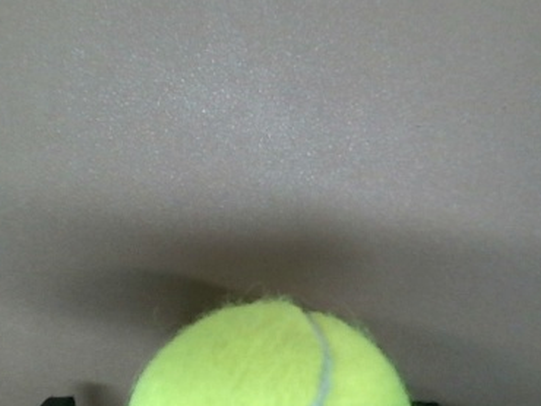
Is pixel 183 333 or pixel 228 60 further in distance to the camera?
pixel 228 60

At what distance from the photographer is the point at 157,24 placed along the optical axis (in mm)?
160

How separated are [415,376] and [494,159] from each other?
2.61 inches

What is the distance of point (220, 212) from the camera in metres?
0.160

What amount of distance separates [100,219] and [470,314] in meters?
0.109

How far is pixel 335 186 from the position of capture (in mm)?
160

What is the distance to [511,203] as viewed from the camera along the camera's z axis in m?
0.160

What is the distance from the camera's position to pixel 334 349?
125mm

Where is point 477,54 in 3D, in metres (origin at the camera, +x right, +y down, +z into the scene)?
(0.059, -0.042, 0.160)

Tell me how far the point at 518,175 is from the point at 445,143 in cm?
2.3

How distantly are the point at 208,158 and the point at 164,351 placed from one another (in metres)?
0.055

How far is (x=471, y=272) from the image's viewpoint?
160 mm

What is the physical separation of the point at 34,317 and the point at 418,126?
12.1 cm

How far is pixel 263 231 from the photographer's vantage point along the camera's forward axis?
0.160 m

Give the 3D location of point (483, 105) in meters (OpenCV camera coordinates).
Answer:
(0.061, -0.028, 0.160)

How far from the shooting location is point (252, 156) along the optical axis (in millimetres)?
160

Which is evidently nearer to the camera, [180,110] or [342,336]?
[342,336]

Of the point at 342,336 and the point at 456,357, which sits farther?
the point at 456,357

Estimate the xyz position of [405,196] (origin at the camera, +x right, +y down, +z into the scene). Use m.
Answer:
(0.039, -0.002, 0.160)

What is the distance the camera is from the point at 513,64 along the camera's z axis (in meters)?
0.160

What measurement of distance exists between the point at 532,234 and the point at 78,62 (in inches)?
5.44
